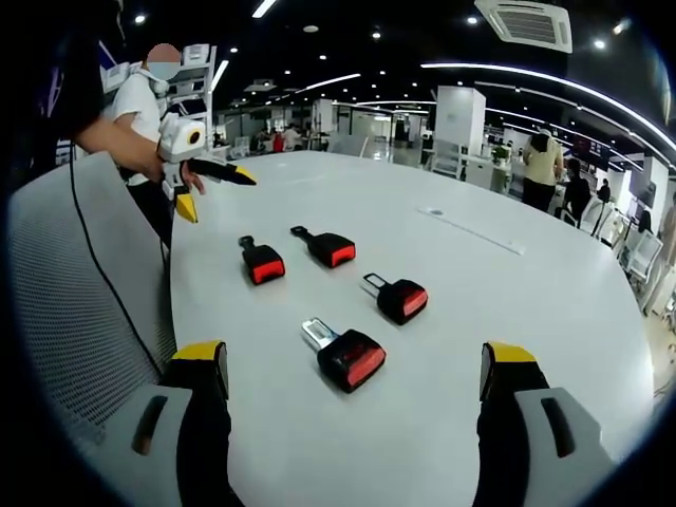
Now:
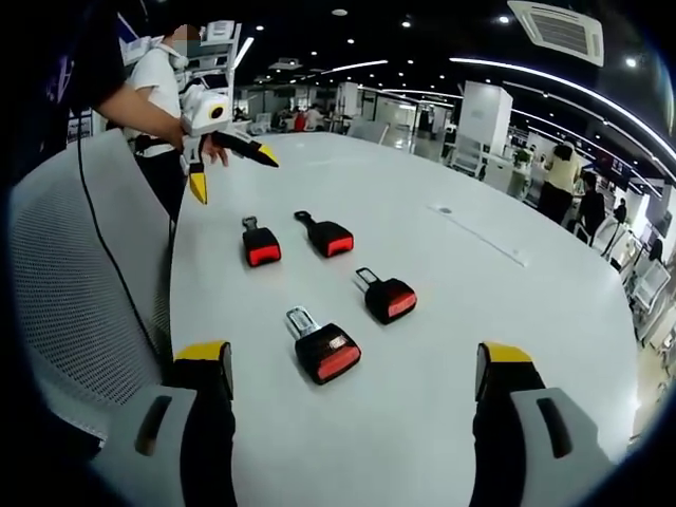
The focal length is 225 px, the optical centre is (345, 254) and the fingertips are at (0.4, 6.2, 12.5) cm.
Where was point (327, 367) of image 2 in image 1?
[356, 372]
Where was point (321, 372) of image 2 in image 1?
[351, 378]
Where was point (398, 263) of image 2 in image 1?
[399, 266]
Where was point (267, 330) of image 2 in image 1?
[283, 344]
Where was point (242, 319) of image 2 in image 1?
[255, 336]
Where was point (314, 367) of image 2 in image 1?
[342, 374]
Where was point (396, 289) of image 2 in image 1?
[407, 289]
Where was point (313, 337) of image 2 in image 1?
[335, 345]
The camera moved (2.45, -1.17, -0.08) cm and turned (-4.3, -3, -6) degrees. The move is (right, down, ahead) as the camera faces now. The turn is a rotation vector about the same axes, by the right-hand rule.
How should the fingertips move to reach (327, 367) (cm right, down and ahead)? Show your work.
In image 1: (356, 372)
Lens distortion: small
Corrected for the turn = (356, 372) rotated by (4.3, 3, 6) degrees = (356, 353)
Parallax in x = 356 - 327 = 29 px
Pixels from centre = 356 - 345 = 11 px
Depth = (focal length * move right - pixels from centre * move ahead) / parallax = (225 * 2.45 - 11 * (-0.08)) / 29 = (551.25 - (-0.88)) / 29 = 552.13 / 29 = 19.0 cm
Right of the camera ≈ -1.6 cm
Down from the camera ≈ 10.5 cm
From the fingertips = (right, down, depth) - fingertips = (-1.6, 10.5, 19.0) - (0.4, 6.2, 12.5) = (-2.0, 4.3, 6.5) cm
Is that point where the fingertips would close? no
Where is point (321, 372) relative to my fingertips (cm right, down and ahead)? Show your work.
In image 1: (351, 378)
Lens distortion: large, but it has little effect on this depth
Corrected for the turn = (351, 378) rotated by (4.3, 3, 6) degrees = (351, 358)
Parallax in x = 351 - 321 = 30 px
Pixels from centre = 351 - 345 = 6 px
Depth = (focal length * move right - pixels from centre * move ahead) / parallax = (225 * 2.45 - 6 * (-0.08)) / 30 = (551.25 - (-0.48)) / 30 = 551.73 / 30 = 18.4 cm
Right of the camera ≈ -2.1 cm
Down from the camera ≈ 10.7 cm
From the fingertips = (right, down, depth) - fingertips = (-2.1, 10.7, 18.4) - (0.4, 6.2, 12.5) = (-2.5, 4.5, 5.9) cm
Is that point where the fingertips would close? no
